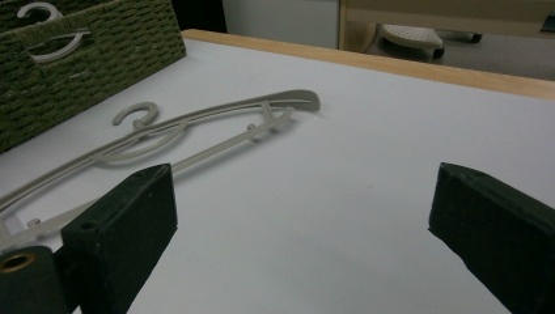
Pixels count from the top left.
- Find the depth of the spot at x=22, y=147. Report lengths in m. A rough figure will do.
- The z-distance from the camera to the spot at x=22, y=147 is 0.37 m.
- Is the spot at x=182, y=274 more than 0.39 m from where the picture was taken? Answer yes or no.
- no
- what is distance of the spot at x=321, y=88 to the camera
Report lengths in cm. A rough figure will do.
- The estimated depth of the spot at x=321, y=88 from the camera is 40 cm.
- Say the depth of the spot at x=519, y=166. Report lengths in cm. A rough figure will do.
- The estimated depth of the spot at x=519, y=166 from the camera is 26 cm.
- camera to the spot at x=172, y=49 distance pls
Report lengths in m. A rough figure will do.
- In camera coordinates, the spot at x=172, y=49 has a depth of 0.51 m.
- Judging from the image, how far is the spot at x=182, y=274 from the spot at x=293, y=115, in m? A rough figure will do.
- From the spot at x=182, y=274 to the spot at x=293, y=115 it is 0.22 m.
